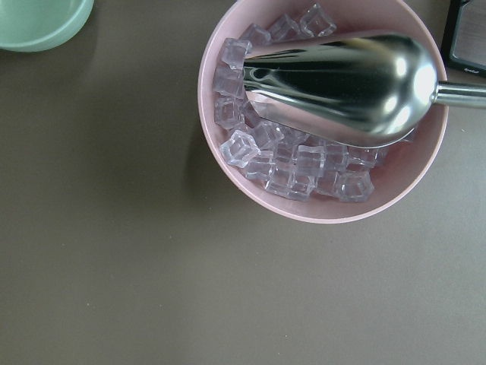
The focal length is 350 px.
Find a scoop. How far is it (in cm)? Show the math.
Pixel: (357, 89)
Endpoints: (249, 99), (452, 83)
Apparent span = √((452 − 249)² + (99 − 83)²) = 204 px
Actual span ≈ 15.5 cm
Distance from the camera = focal length × actual span / apparent span = 350 × 15.5 / 204 = 26.6 cm
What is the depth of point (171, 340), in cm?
35.4
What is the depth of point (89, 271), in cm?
34.9
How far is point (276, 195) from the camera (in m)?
0.32
